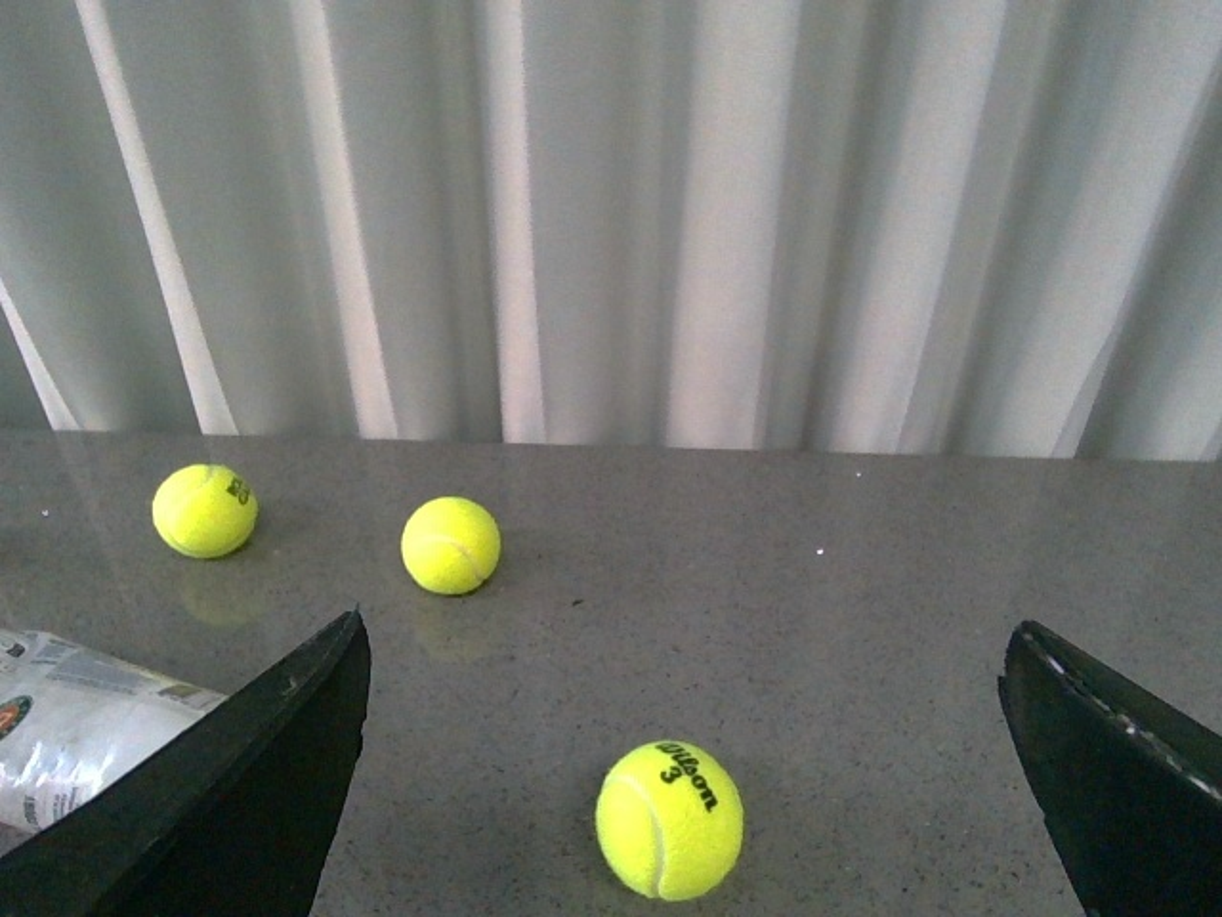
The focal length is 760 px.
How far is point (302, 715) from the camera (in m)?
0.081
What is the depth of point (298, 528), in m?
0.600
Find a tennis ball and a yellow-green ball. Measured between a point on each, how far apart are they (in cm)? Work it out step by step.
Tennis ball: at (669, 816), depth ≈ 32.4 cm
Yellow-green ball: at (205, 511), depth ≈ 53.9 cm
Difference across the image ≈ 33.6 cm
Depth difference = 53.9 - 32.4 = 21.5 cm
Distance = sqrt(difference across the image^2 + depth difference^2) = sqrt(33.6^2 + 21.5^2) = 39.9 cm
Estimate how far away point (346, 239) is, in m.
0.634
